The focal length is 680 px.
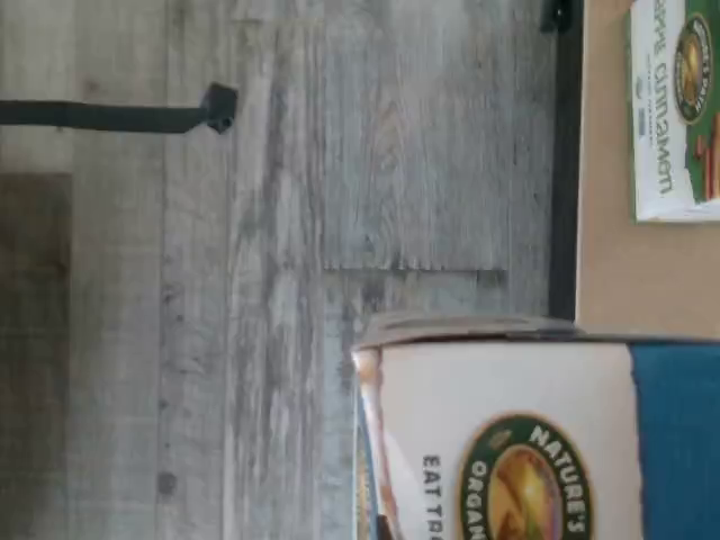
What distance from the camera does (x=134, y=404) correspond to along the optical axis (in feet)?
1.61

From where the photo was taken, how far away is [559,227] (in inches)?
18.15

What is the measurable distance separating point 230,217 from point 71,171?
0.12m

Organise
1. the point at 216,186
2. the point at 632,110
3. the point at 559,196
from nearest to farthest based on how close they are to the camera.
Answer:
the point at 632,110
the point at 559,196
the point at 216,186

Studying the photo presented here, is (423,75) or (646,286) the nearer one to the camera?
(646,286)

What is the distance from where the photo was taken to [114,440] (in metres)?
0.49

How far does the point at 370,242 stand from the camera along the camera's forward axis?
488mm

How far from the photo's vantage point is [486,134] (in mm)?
489

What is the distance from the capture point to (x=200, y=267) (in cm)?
49.2

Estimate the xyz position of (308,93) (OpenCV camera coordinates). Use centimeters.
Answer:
(-4.4, -13.7, 49.3)

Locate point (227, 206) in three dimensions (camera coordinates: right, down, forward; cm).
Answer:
(-10.3, -5.5, 49.3)

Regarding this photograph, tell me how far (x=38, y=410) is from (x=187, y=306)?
131mm

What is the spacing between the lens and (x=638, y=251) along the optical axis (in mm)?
404

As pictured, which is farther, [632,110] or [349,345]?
[349,345]

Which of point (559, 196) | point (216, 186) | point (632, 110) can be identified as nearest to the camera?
point (632, 110)

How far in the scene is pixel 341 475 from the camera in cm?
48.3

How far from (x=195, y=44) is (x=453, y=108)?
0.637 ft

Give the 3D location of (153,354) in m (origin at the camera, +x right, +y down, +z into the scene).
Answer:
(-0.156, 0.052, 0.491)

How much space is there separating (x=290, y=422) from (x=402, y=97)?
247 mm

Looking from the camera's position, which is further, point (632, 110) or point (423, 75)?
point (423, 75)

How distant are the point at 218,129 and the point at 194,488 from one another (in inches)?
10.19

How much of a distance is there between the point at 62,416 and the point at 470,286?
1.015 feet

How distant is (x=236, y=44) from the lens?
49.6 cm
